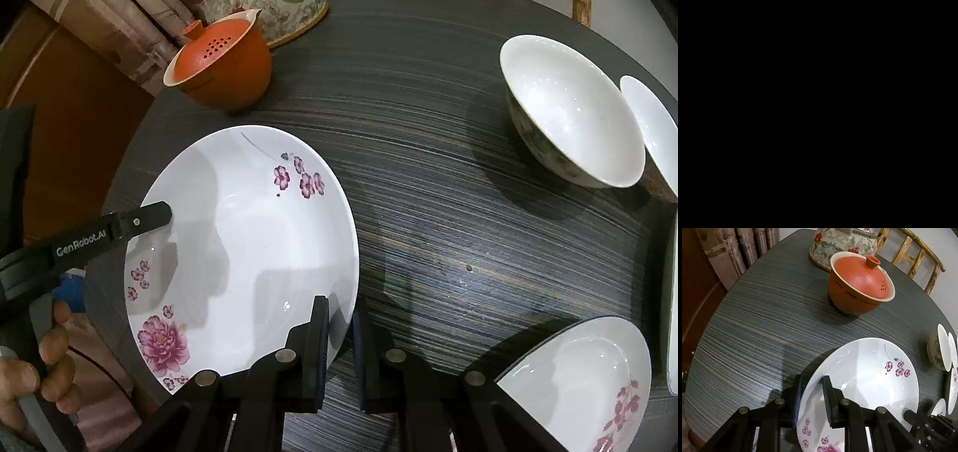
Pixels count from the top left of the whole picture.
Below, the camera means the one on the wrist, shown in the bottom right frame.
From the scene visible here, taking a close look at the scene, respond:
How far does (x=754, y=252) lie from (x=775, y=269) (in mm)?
497

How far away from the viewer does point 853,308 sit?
5.52 inches

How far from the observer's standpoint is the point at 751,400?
11.5 cm

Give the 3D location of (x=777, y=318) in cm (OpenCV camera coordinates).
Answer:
(-5.7, -2.9, 15.5)

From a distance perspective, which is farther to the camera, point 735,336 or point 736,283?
point 736,283

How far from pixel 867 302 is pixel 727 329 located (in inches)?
7.27

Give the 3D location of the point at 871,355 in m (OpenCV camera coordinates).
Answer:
(0.067, 0.020, 0.146)

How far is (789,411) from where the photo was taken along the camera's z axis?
0.068 metres

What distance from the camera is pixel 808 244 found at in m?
0.230

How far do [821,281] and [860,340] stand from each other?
0.126 m

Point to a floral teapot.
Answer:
[843,238]

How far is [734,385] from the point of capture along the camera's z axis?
11.5 cm

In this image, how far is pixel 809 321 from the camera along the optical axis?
16.2cm

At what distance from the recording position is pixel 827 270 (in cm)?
20.1

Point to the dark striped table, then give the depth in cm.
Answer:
(755, 328), 14.4 cm

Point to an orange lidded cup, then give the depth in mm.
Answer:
[859, 289], 112 mm

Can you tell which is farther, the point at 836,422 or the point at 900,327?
the point at 900,327

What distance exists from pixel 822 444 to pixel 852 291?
17.5 centimetres

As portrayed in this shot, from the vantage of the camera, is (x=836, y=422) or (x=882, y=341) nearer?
(x=836, y=422)

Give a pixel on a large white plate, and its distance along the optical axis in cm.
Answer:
[863, 373], 14.8 cm

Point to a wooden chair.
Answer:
(912, 250)

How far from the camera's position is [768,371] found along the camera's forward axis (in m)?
0.131
